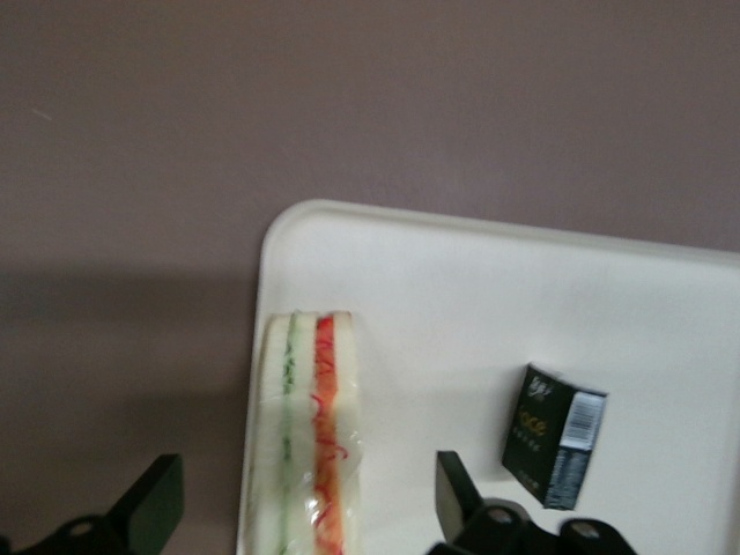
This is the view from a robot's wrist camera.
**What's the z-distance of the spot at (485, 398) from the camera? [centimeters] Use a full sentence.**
The spot at (485, 398) sits 29.8 cm from the camera.

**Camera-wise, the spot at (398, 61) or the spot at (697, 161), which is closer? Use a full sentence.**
Looking at the spot at (398, 61) and the spot at (697, 161), the camera sits closer to the spot at (398, 61).

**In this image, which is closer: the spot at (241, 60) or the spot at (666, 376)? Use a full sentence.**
Weighing the spot at (241, 60) against the spot at (666, 376) for camera distance, the nearer is the spot at (241, 60).

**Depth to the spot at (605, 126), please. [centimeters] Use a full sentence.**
The distance between the lens and the spot at (605, 126) is 30.6 cm.

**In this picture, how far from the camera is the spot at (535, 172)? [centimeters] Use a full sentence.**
In this image, the depth of the spot at (535, 172) is roughly 29.8 cm.

